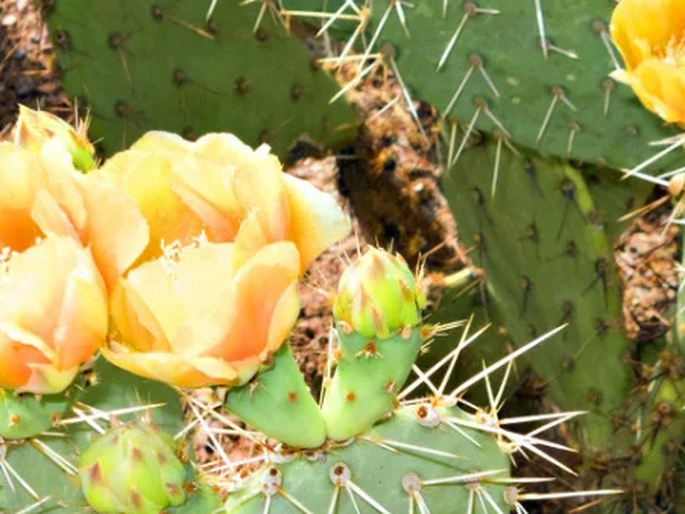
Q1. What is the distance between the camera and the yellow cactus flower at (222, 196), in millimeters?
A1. 667

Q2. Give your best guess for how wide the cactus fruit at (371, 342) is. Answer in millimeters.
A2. 26

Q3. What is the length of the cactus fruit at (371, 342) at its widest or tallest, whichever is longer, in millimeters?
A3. 60

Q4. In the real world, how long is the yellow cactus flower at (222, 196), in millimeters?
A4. 75

